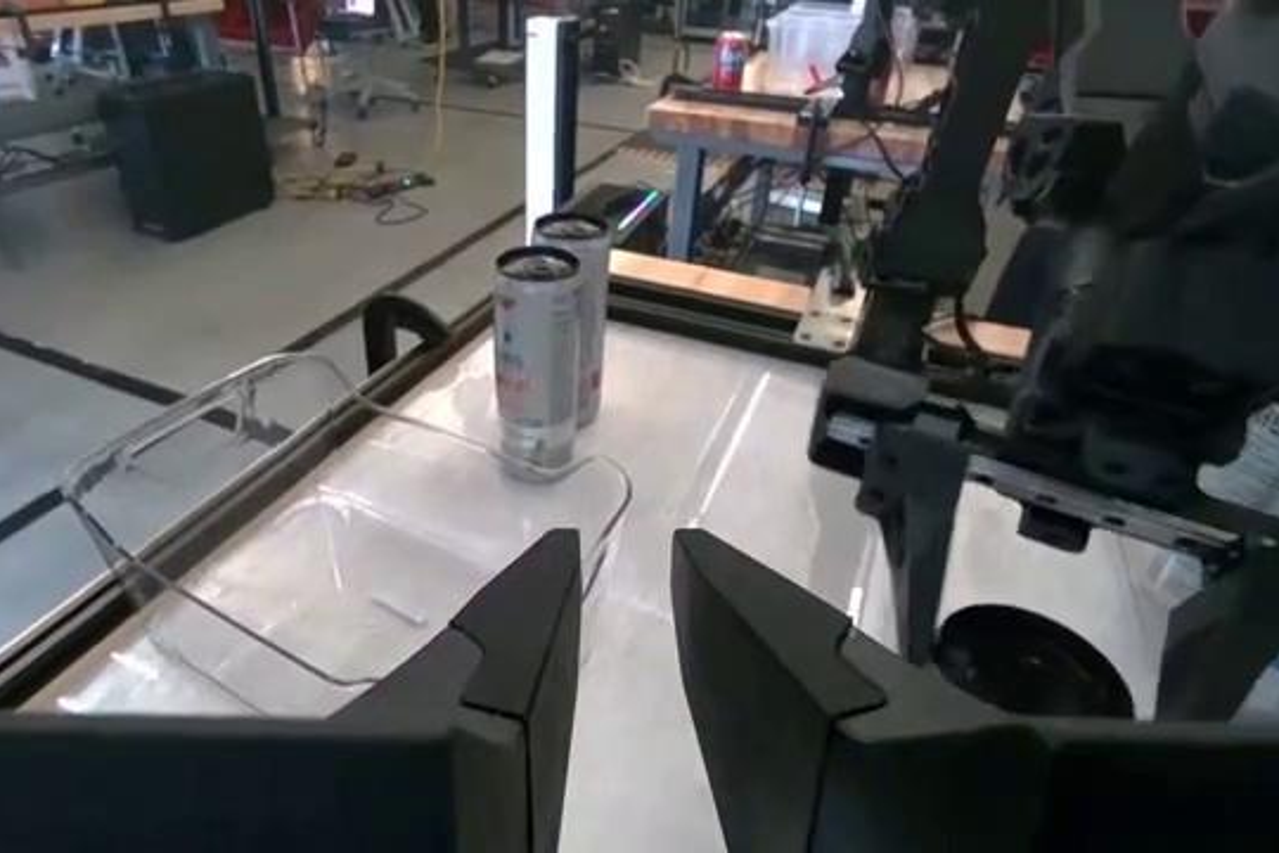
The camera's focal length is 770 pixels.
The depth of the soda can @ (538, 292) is 46.6 centimetres.
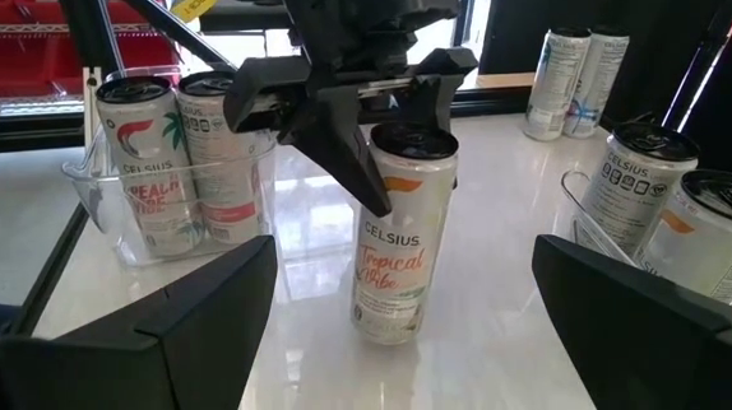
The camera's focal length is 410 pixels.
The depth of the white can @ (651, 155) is 27.5 centimetres.
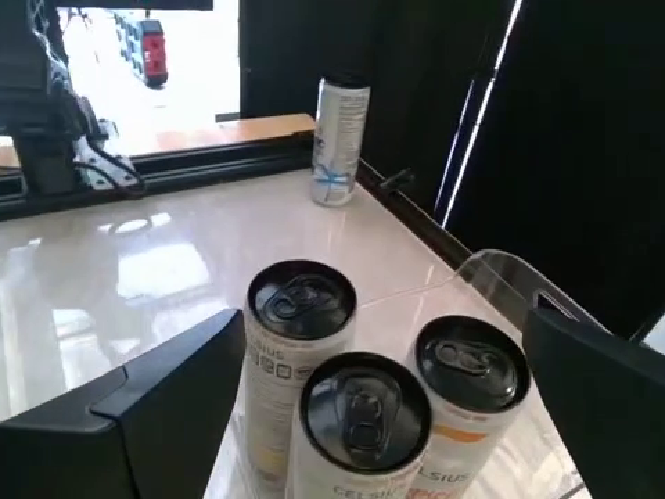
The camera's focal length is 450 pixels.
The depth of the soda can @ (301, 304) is 22.1 centimetres.
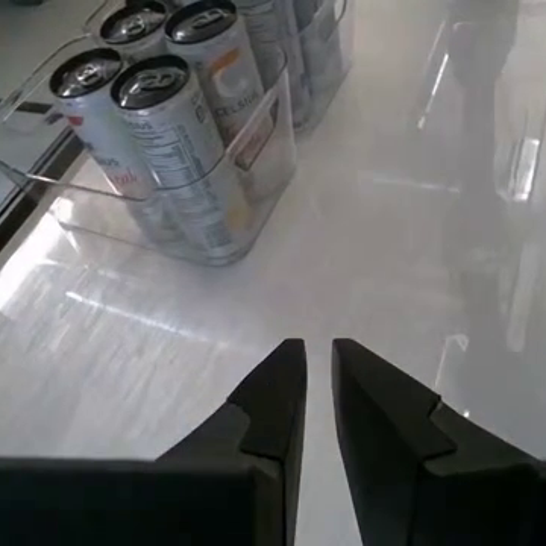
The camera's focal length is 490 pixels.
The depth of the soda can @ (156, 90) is 30.0 centimetres.
